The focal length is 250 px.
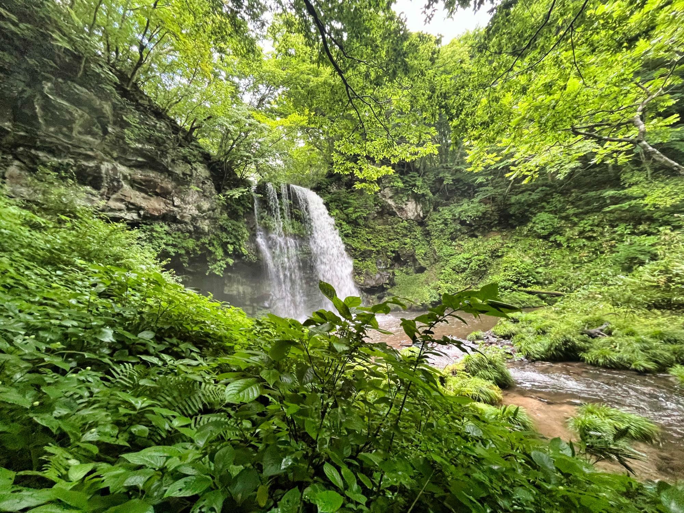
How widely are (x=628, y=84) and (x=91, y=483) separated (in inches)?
348

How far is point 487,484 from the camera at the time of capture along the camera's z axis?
804 millimetres

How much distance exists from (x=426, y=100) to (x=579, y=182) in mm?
11304

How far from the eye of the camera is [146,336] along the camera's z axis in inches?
55.2

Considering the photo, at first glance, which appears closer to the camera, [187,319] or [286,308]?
[187,319]

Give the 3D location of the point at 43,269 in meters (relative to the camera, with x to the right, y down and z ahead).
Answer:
(-2.33, 0.10, 1.96)

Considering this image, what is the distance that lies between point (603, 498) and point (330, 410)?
87 centimetres

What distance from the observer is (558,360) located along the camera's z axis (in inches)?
187

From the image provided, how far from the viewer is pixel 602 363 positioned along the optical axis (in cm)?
429

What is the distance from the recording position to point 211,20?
416 cm

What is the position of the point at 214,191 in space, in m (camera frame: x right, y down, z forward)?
(-4.42, -2.26, 8.67)

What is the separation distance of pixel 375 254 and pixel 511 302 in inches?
247

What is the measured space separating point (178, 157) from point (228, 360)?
9.01 m

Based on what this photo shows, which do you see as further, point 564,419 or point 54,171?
point 54,171

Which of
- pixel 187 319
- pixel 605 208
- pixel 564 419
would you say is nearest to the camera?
pixel 187 319

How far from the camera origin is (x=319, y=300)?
1123 centimetres

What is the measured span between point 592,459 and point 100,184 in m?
9.26

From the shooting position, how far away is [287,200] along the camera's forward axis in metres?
11.3

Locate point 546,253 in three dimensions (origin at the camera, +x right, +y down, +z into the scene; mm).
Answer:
(8563, -108, 10531)

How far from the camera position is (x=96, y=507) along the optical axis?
542mm

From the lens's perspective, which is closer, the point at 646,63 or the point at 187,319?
the point at 187,319

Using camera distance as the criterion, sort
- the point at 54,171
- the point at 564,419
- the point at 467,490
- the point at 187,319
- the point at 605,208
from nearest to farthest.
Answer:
the point at 467,490, the point at 187,319, the point at 564,419, the point at 54,171, the point at 605,208

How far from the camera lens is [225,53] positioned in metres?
5.04
